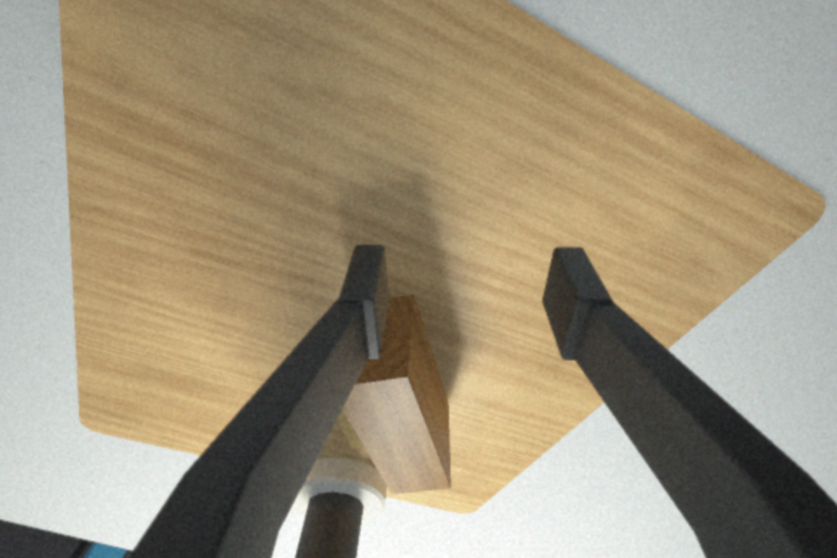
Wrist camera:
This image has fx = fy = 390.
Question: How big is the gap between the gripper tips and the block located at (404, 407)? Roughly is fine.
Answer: 12 centimeters

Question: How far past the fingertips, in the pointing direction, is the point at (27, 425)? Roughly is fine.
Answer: 10 centimeters

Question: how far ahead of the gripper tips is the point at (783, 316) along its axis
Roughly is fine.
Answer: 10 centimeters

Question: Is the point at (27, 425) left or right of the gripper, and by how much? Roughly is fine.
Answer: 35 centimeters to the left

